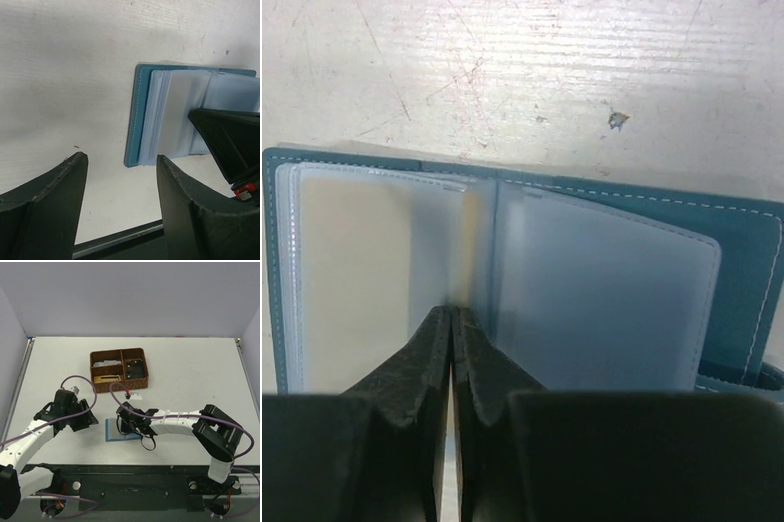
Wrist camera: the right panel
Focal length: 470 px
To grasp the tan-gold credit card at 350,272, the jaws have to slide left.
